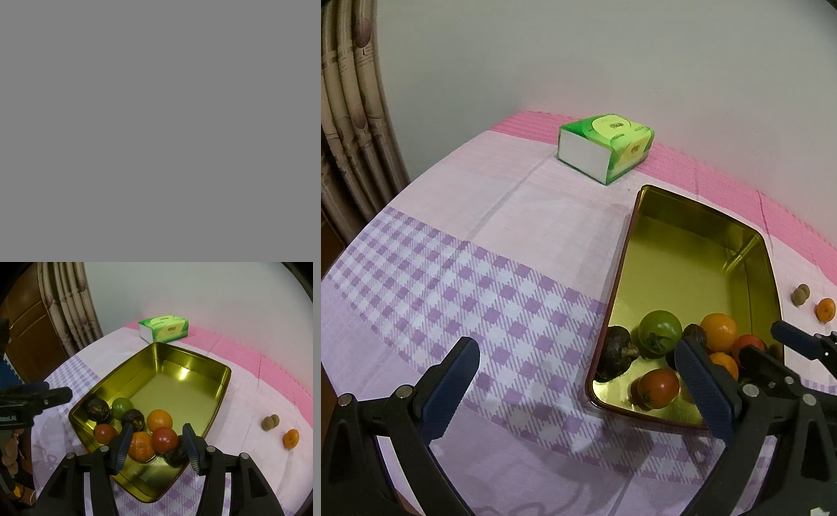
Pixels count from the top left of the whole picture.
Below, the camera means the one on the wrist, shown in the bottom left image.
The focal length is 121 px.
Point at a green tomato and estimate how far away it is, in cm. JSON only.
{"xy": [122, 408], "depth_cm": 17.3}
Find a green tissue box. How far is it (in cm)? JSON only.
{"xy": [163, 328], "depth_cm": 30.2}
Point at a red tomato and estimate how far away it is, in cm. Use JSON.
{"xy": [104, 433], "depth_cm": 15.3}
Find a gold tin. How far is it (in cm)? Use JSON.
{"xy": [117, 373], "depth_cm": 21.2}
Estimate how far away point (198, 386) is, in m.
0.23
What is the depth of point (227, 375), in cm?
18.6
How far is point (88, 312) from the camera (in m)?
0.78
